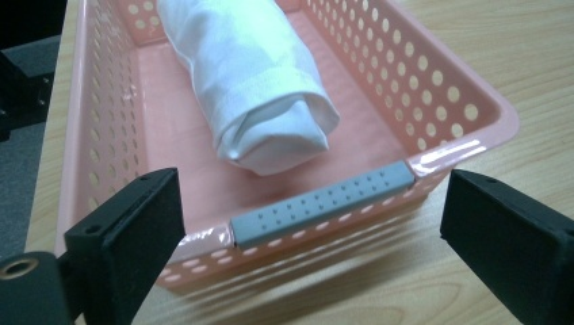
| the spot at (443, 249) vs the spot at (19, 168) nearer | spot at (443, 249) |
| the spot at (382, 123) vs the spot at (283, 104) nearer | spot at (283, 104) |
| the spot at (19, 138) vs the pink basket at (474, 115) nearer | pink basket at (474, 115) |
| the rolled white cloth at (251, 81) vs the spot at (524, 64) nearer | rolled white cloth at (251, 81) |
